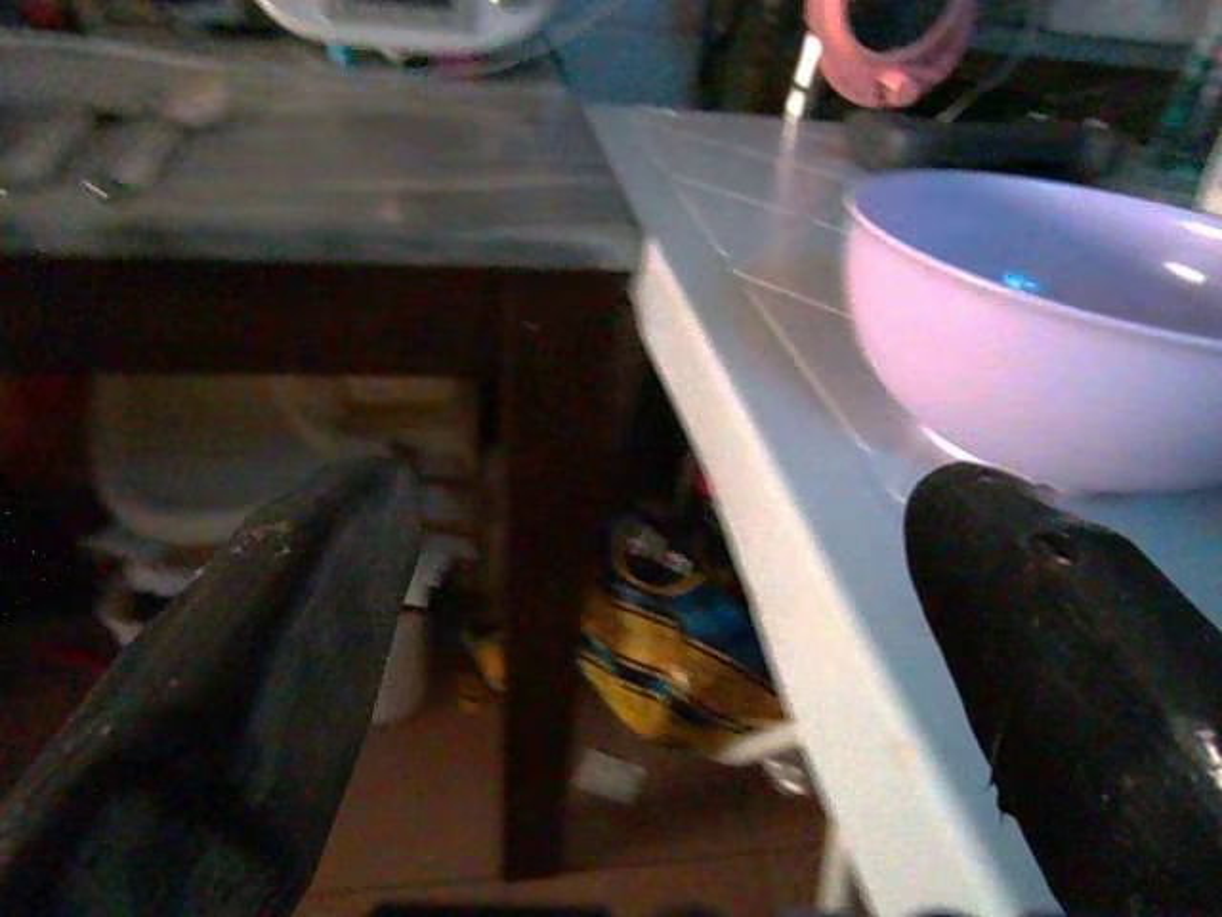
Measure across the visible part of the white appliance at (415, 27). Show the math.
True span ≈ 19.3 cm
Edges: (285, 27), (539, 27)
Span in the image = 539 - 285 = 254 px
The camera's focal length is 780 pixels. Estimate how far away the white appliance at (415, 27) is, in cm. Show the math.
Distance = focal length * true span / span in the image = 780 * 19.3 / 254 = 59.3 cm
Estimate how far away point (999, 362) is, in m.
0.18
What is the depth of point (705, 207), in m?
0.41
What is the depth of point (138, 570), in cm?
75.7
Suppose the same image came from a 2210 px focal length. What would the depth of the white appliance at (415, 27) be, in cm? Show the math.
Distance = focal length * true span / span in the image = 2210 * 19.3 / 254 = 167.9 cm
